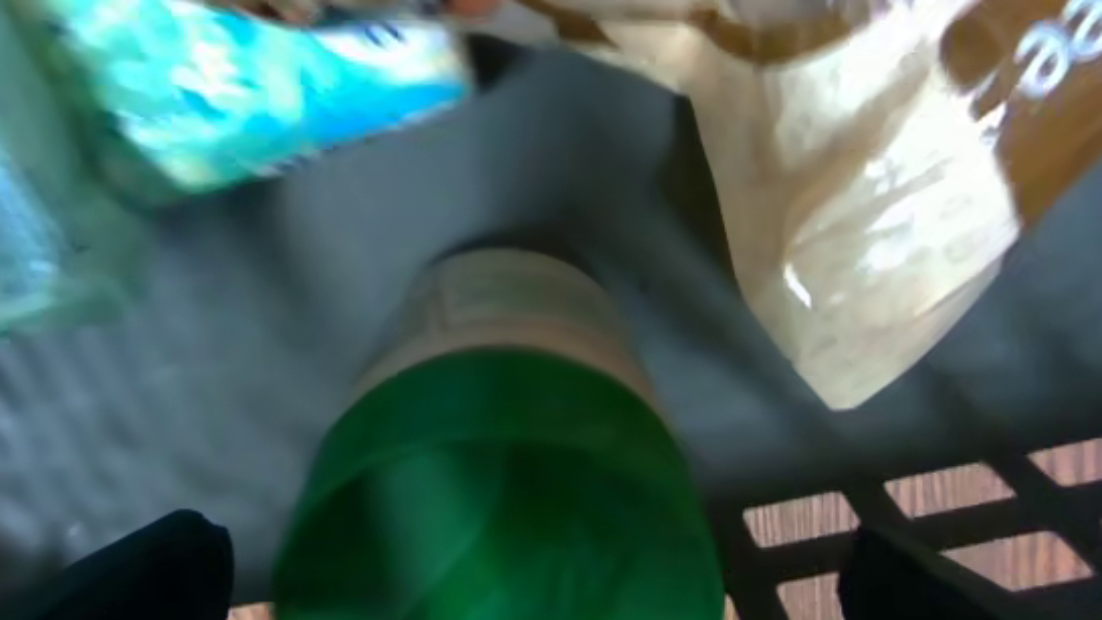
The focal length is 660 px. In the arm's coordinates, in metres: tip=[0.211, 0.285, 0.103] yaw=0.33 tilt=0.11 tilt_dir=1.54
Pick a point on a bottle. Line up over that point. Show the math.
Bottle: at (497, 544)
Going straight down, the gripper lands at: (523, 553)
Gap right in the picture ≈ -0.003 m
Gap up in the picture ≈ 0.012 m
Picture right, in the arm's axes = (cos(yaw), sin(yaw)) = (cos(0.33), sin(0.33)) = (0.946, 0.324)
Picture up, in the arm's axes = (-sin(yaw), cos(yaw)) = (-0.324, 0.946)
Move = gap right * picture right + gap up * picture up = -0.003 * (0.946, 0.324) + 0.012 * (-0.324, 0.946) = (-0.007, 0.010) m
Target = tip + move = (0.211, 0.285) + (-0.007, 0.010) = (0.204, 0.295) m
Distance to move = sqrt((-0.007)^2 + 0.010^2) = 0.012 m
Already lined up (within 0.02 m)? 0.012 < 0.02, so yes
